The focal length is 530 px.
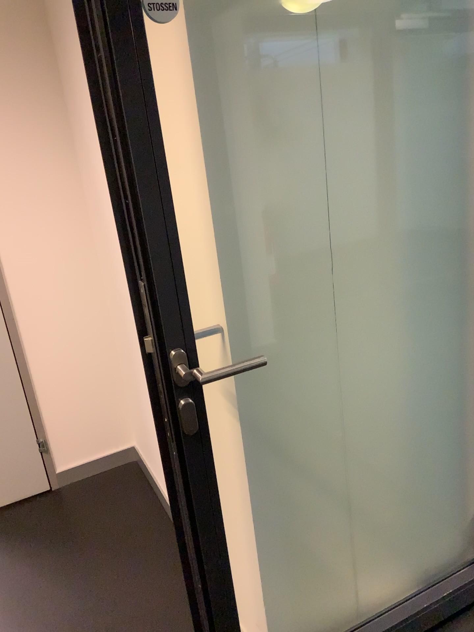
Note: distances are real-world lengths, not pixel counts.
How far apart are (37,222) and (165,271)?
1.51 m

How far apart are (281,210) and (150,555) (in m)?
1.48

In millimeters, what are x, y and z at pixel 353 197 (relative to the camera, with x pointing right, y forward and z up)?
(265, 1186, 252)

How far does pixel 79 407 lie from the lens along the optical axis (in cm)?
249

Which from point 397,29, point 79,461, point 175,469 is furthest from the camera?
point 79,461

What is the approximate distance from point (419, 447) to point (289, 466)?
0.44m

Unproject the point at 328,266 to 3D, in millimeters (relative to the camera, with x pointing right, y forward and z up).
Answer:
(211, 1201, 97)

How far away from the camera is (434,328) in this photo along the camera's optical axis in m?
1.38

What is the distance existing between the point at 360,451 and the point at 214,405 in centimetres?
45

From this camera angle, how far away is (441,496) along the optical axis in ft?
5.11

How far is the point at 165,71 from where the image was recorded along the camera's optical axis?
1.06 m

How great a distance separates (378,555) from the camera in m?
1.49

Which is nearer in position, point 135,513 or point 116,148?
point 116,148

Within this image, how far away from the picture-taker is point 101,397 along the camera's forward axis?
2520 mm

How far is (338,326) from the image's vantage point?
1251mm

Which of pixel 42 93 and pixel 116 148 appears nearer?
pixel 116 148

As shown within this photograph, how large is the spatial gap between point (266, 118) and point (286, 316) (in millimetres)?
420

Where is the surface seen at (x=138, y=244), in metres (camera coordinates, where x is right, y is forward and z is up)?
(-0.17, 0.89, 0.11)

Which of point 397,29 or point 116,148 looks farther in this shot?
point 397,29

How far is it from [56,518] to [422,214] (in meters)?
1.94

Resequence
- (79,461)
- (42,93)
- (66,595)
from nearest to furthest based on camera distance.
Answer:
1. (66,595)
2. (42,93)
3. (79,461)

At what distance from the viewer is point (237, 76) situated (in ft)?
3.30

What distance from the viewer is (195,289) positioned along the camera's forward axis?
1.19m
